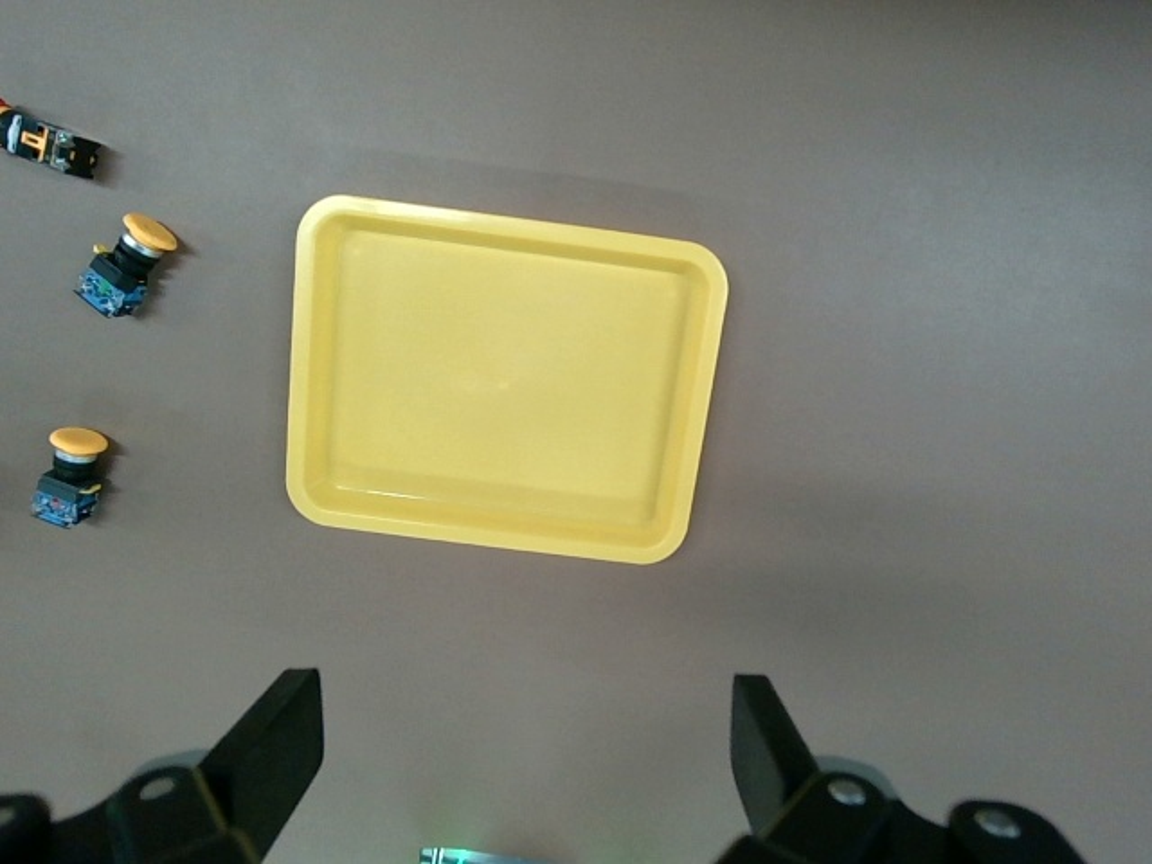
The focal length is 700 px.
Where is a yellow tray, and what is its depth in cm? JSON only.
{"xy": [497, 407], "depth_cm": 58.6}
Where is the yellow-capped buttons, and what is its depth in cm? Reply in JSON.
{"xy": [69, 476], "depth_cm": 56.3}
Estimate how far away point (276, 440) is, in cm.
59.1
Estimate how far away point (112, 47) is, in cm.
52.7
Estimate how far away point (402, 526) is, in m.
0.583
